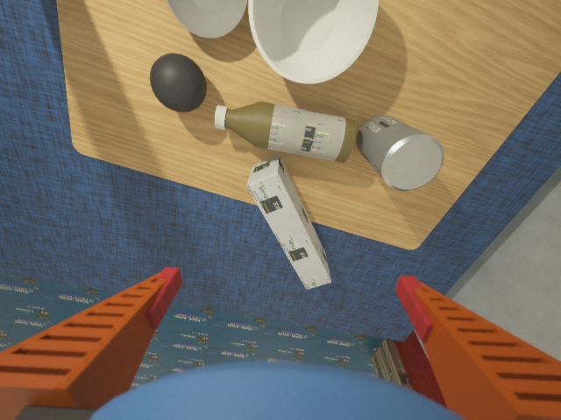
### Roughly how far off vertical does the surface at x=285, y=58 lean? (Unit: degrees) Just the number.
35

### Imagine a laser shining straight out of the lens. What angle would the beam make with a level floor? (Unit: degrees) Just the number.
59

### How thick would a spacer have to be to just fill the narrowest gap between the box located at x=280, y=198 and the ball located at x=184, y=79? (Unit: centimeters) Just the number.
11

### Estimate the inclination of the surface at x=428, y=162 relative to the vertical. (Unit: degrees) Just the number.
90

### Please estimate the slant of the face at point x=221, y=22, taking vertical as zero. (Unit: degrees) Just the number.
47

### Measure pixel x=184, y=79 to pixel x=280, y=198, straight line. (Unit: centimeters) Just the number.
18

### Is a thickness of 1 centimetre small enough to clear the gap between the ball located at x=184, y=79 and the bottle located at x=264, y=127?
Yes.

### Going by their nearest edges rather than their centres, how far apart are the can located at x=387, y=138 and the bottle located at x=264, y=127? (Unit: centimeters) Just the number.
2

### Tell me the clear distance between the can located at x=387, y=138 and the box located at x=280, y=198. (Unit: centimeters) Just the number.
11

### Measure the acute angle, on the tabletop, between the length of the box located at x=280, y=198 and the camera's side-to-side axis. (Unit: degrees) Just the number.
66

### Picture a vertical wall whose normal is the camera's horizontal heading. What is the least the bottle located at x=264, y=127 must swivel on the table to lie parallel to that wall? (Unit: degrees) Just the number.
10

